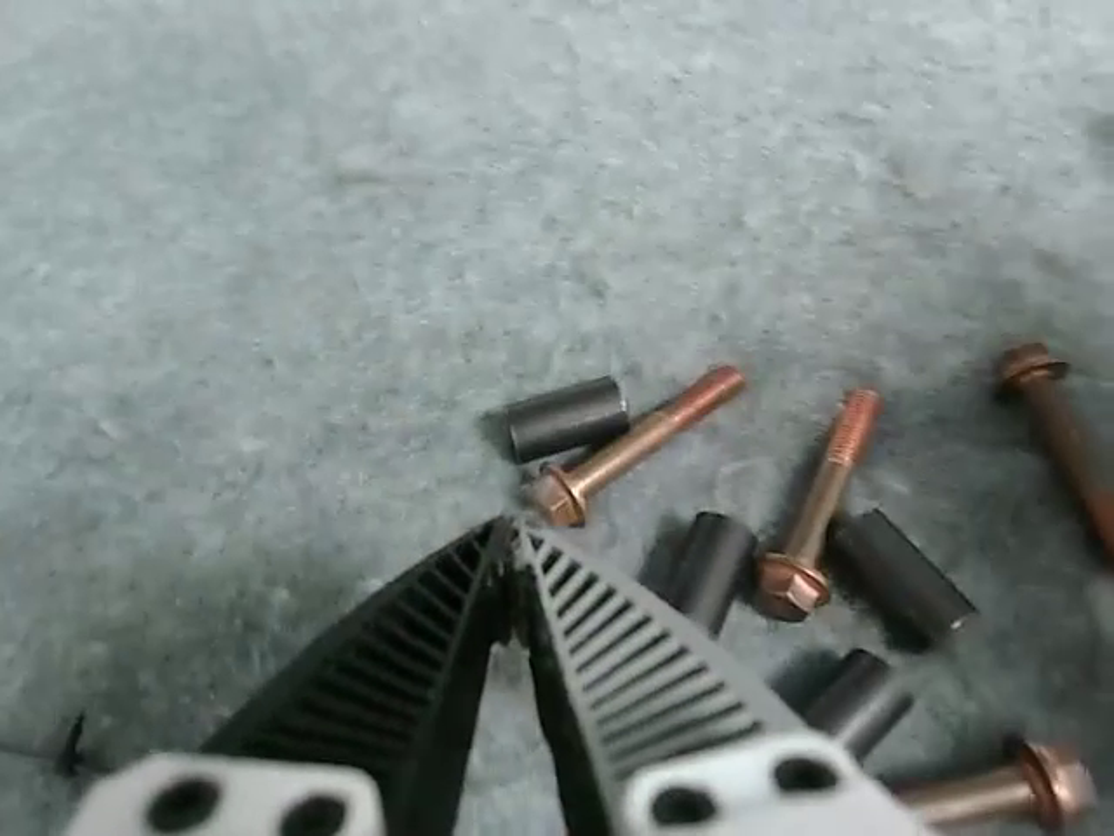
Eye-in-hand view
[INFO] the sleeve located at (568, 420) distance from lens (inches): 8.5
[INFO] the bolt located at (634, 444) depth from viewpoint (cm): 21.6
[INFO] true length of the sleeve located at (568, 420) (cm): 3.4
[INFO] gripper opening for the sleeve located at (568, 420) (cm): 1.7
